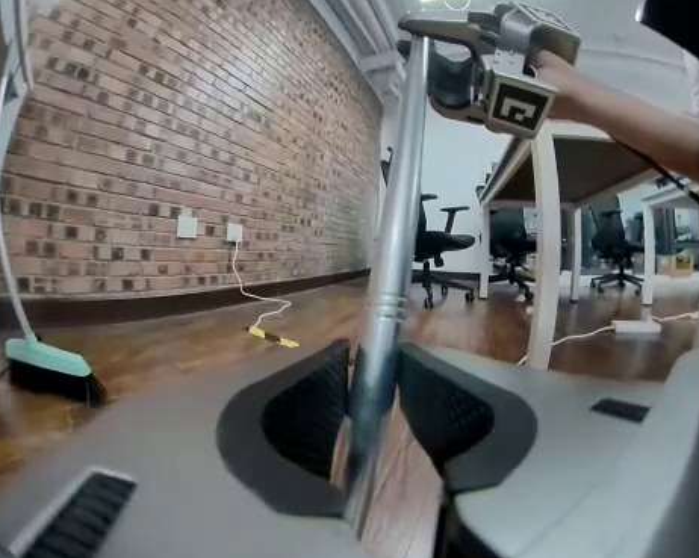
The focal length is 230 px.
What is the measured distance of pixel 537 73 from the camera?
0.108m

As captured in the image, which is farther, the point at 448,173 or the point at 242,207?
the point at 448,173

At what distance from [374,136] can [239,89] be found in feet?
6.316

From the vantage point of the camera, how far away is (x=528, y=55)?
10.4 centimetres

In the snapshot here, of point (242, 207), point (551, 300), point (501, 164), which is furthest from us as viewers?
point (242, 207)

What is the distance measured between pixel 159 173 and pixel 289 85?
1040 millimetres

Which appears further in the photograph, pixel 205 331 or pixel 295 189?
pixel 295 189

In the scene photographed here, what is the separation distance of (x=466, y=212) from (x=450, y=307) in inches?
58.51

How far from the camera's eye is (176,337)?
2.210ft

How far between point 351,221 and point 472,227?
133.2 cm

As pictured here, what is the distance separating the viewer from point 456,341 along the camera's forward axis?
82.2 centimetres

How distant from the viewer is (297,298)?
1405 mm

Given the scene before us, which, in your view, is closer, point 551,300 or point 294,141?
point 551,300

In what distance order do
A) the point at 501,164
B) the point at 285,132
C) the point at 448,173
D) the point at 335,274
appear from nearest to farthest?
1. the point at 501,164
2. the point at 285,132
3. the point at 335,274
4. the point at 448,173

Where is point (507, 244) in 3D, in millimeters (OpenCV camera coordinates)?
(1206, -227, 1506)

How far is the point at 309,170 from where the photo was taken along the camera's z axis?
149.8 cm

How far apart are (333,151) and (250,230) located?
1.066m

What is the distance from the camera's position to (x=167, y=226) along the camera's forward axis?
0.780 m

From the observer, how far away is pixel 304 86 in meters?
1.263

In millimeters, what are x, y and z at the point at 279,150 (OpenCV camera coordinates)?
(-444, -774, 1220)

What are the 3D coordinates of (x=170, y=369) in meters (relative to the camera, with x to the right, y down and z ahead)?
(-0.455, 0.250, 0.503)

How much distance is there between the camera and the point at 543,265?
475mm

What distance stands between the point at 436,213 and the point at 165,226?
2440 mm
